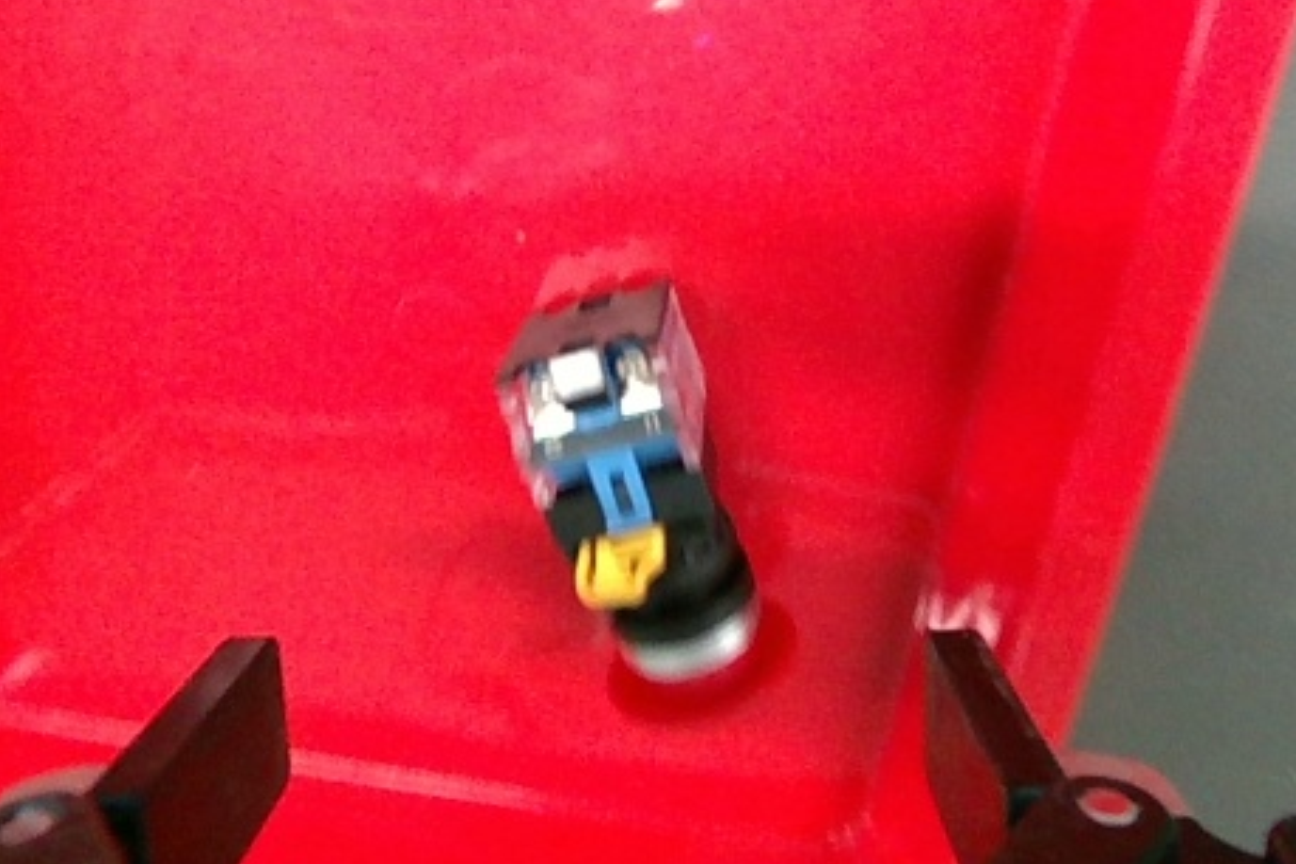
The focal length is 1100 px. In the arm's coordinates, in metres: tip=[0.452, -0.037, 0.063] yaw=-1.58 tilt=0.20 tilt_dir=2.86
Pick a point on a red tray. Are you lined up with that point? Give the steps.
Red tray: at (331, 108)
Going straight down, the gripper lands at: (624, 615)
Gap right in the image ≈ -0.055 m
Gap up in the image ≈ 0.082 m
Image right, in the arm's axes = (cos(yaw), sin(yaw)) = (cos(-1.58), sin(-1.58)) = (-0.009, -1.000)
Image up, in the arm's axes = (-sin(yaw), cos(yaw)) = (1.000, -0.009)
Move = gap right * image right + gap up * image up = -0.055 * (-0.009, -1.000) + 0.082 * (1.000, -0.009) = (0.082, 0.054) m
Goal = tip + move = (0.452, -0.037) + (0.082, 0.054) = (0.534, 0.017) m
Distance to move = sqrt(0.082^2 + 0.054^2) = 0.098 m
Lined up (within 0.02 m)? 0.098 >= 0.02, so no
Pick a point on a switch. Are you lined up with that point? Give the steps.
Switch: at (614, 447)
Going straight down, the gripper lands at: (624, 615)
Gap right in the image ≈ -0.001 m
Gap up in the image ≈ 0.029 m
Image right, in the arm's axes = (cos(yaw), sin(yaw)) = (cos(-1.58), sin(-1.58)) = (-0.009, -1.000)
Image up, in the arm's axes = (-sin(yaw), cos(yaw)) = (1.000, -0.009)
Move = gap right * image right + gap up * image up = -0.001 * (-0.009, -1.000) + 0.029 * (1.000, -0.009) = (0.029, 0.001) m
Goal = tip + move = (0.452, -0.037) + (0.029, 0.001) = (0.481, -0.036) m
Distance to move = sqrt(0.029^2 + 0.001^2) = 0.029 m
Lined up (within 0.02 m)? 0.029 >= 0.02, so no
